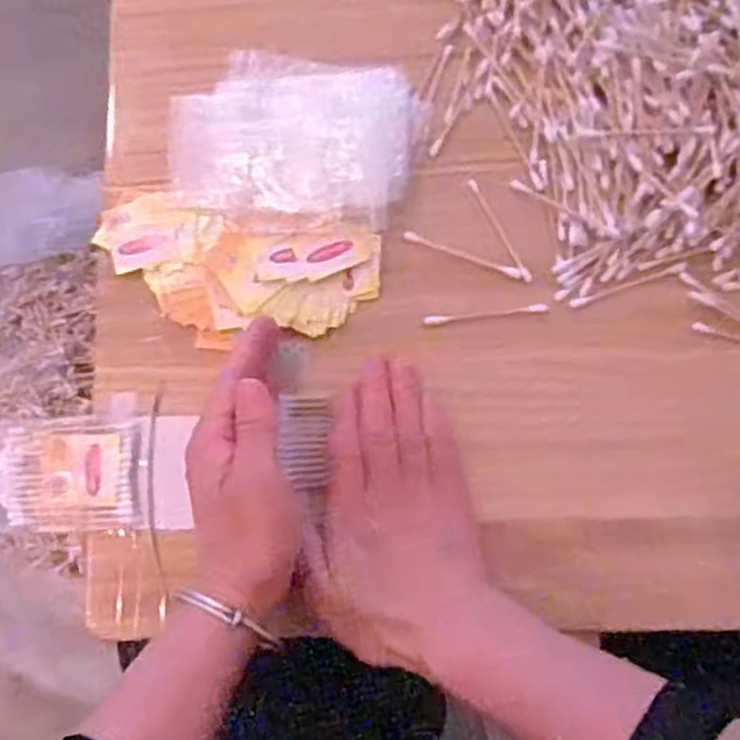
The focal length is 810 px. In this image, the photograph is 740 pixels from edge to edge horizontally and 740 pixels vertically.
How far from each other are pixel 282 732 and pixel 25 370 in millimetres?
613

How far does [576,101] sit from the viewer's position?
0.487 metres

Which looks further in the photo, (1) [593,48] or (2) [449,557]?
(1) [593,48]

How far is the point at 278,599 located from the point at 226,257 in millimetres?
199

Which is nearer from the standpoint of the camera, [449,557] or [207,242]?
[449,557]

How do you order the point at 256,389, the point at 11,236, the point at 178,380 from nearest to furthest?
the point at 256,389 < the point at 178,380 < the point at 11,236

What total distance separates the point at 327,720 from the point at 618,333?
0.269 m

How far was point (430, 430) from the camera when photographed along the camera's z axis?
441mm

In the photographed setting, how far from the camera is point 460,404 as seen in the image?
453 mm

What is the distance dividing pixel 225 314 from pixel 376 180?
4.47 inches

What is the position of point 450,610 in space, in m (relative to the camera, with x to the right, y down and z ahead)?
(0.038, 0.114, 0.382)

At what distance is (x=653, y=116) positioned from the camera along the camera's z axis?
0.477 metres

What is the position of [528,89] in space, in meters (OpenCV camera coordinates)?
(0.094, -0.168, 0.496)

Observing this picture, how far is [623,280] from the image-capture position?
47.7 centimetres

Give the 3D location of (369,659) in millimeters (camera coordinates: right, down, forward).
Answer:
(-1, 133, 366)

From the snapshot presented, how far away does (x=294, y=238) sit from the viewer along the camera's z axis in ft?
1.522

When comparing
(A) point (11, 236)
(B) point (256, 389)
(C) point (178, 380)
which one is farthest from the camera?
(A) point (11, 236)

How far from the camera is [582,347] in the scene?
0.471 meters

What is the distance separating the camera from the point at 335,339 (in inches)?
18.12

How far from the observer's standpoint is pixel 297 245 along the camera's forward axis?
46.3cm

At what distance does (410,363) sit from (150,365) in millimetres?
147

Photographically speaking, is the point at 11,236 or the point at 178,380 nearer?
the point at 178,380

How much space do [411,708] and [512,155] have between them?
0.316 metres
